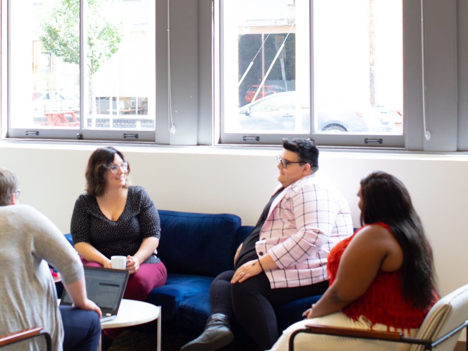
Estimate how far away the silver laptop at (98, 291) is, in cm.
352.5
